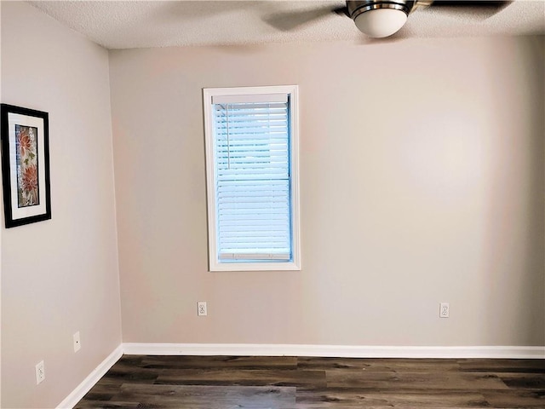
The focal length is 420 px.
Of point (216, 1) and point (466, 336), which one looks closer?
point (216, 1)

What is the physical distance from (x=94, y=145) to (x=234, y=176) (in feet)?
3.36

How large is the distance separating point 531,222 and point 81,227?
3193mm

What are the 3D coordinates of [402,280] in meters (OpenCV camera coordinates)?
(0.99, 0.58, 3.17)

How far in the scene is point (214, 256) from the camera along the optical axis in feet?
10.6

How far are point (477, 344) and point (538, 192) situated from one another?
1.22 metres

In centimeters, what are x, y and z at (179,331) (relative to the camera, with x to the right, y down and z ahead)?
(-74, 101, 331)

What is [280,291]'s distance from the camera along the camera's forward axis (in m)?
3.24

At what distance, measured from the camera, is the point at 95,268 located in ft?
9.71

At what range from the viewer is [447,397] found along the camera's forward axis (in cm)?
266

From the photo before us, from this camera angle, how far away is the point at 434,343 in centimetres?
319

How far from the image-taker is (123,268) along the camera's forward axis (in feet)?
10.8

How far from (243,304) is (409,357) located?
1334 millimetres

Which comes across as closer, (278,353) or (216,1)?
(216,1)

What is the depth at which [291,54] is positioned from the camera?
3.07 meters

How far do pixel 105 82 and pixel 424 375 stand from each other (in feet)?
10.3

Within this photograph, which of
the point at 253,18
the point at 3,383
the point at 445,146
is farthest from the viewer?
the point at 445,146

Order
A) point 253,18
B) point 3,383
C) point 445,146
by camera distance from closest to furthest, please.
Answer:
point 3,383
point 253,18
point 445,146

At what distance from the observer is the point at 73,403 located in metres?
2.64

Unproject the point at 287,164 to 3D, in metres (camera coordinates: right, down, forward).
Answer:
(0.11, -0.31, 3.19)

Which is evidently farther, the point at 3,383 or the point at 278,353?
the point at 278,353

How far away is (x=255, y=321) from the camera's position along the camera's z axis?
327 cm

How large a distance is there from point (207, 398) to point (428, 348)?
1.69 metres
